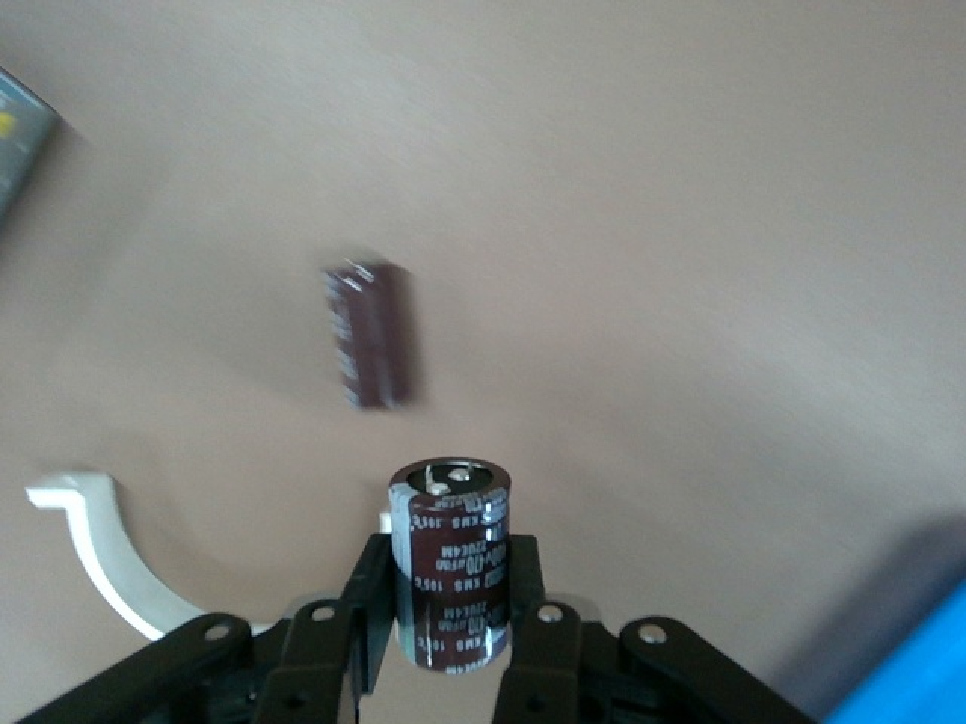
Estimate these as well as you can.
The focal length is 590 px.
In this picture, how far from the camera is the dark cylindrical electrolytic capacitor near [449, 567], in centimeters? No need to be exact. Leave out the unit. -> 14
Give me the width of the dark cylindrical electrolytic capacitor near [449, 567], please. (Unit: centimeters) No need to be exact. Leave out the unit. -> 3
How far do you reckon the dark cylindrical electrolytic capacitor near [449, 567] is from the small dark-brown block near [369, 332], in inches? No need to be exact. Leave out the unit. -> 5
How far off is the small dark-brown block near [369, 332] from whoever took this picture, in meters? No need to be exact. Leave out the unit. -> 0.25
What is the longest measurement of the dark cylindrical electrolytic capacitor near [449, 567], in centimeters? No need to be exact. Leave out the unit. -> 5
